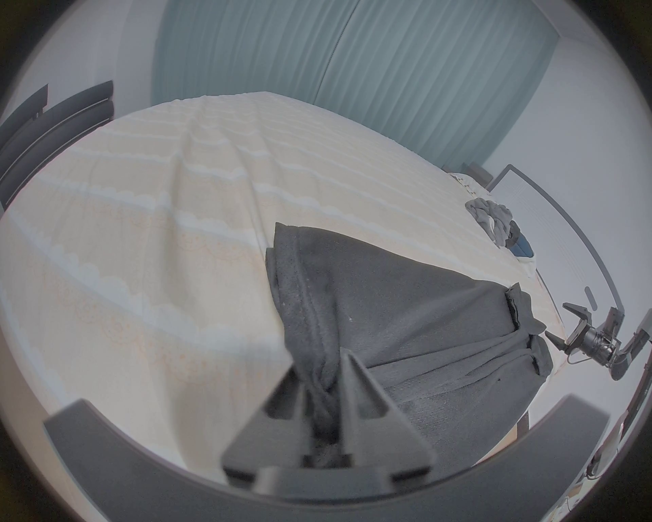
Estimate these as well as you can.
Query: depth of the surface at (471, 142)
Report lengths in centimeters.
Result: 116.3 centimeters.
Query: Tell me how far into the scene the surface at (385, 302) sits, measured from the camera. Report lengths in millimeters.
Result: 138 millimeters.
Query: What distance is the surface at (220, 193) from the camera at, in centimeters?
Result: 14.2 centimeters.
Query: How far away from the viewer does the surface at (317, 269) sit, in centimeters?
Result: 12.7 centimeters.
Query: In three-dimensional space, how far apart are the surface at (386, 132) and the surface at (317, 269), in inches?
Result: 64.7 inches.
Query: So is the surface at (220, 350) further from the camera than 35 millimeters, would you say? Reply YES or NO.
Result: YES.
